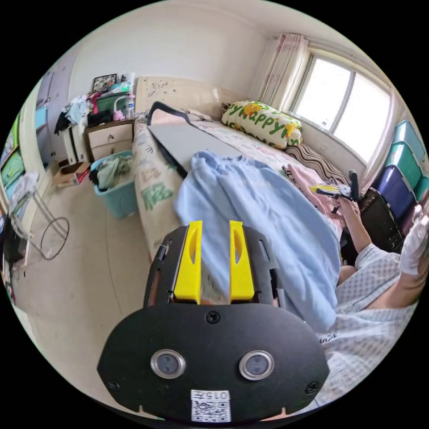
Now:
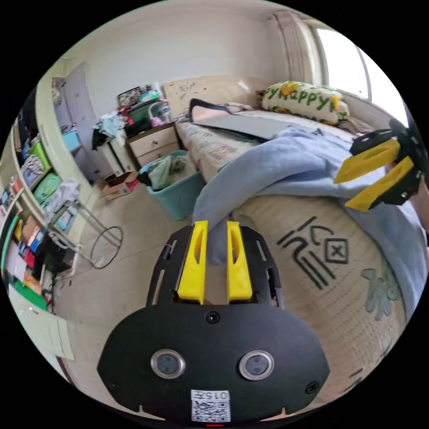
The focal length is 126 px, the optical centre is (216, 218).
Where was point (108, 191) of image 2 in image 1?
[59, 180]
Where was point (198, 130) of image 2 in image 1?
[146, 141]
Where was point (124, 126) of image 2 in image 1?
[88, 113]
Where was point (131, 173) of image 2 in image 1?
[83, 163]
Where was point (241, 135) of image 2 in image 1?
[171, 159]
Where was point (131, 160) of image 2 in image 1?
[86, 150]
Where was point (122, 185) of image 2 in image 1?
[73, 175]
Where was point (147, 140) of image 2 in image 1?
[105, 133]
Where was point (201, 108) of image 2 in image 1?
[162, 112]
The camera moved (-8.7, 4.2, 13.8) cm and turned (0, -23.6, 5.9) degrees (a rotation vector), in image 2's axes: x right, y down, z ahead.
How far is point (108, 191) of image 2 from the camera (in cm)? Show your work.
Match in image 1: (59, 180)
Lens distortion: too large to triangulate
Estimated depth ≈ 100.6 cm
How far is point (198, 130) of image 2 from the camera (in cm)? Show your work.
Match in image 1: (146, 141)
Lens distortion: too large to triangulate
Estimated depth ≈ 55.9 cm
